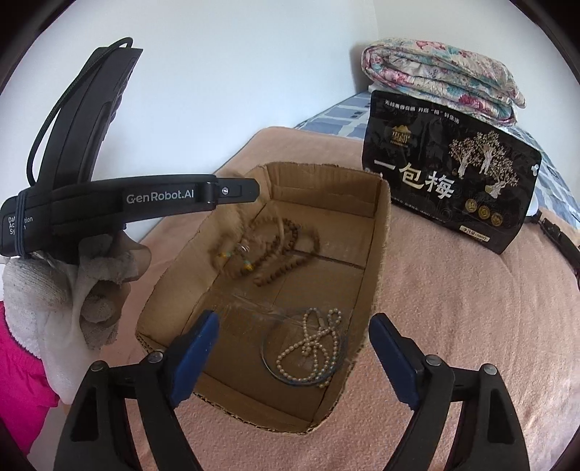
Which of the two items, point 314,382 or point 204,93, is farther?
point 204,93

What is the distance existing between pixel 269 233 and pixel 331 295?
0.111 metres

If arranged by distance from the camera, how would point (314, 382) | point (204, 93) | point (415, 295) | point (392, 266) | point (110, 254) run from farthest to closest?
1. point (204, 93)
2. point (392, 266)
3. point (415, 295)
4. point (314, 382)
5. point (110, 254)

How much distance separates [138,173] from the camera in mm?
291

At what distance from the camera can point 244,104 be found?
1.342 feet

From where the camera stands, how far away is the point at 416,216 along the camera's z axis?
0.880 ft

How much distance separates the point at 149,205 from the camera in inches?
3.12

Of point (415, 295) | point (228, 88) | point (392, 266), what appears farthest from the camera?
point (228, 88)

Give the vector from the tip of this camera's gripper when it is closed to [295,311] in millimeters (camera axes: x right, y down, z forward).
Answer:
(3, 20, 77)

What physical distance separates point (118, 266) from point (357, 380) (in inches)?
7.78

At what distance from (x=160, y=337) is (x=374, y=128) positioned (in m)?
0.341

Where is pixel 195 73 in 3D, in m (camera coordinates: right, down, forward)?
(-0.175, -0.324, 0.282)

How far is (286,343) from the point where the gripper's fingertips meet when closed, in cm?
7.3

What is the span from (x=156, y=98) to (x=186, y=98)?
6.3 centimetres

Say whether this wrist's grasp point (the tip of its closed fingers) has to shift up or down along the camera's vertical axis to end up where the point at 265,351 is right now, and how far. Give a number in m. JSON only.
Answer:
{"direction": "down", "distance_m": 0.053}

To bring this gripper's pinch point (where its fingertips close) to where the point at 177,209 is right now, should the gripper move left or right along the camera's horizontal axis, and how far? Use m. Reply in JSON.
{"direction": "left", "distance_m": 0.054}

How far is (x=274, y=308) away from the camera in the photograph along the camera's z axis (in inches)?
8.33

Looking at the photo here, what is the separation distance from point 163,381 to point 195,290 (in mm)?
168

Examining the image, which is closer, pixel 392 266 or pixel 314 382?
pixel 314 382

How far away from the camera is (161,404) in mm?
48

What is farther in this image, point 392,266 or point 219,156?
point 219,156

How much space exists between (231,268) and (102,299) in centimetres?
16.2

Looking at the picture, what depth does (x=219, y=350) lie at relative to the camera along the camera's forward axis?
7.53 inches

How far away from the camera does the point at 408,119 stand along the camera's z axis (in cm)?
20.8

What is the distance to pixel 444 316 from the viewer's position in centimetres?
17.7

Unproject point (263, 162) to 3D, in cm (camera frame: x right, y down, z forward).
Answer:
(-5.3, -17.2, 41.0)

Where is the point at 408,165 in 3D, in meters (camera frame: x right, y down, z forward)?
(0.146, -0.107, 0.236)
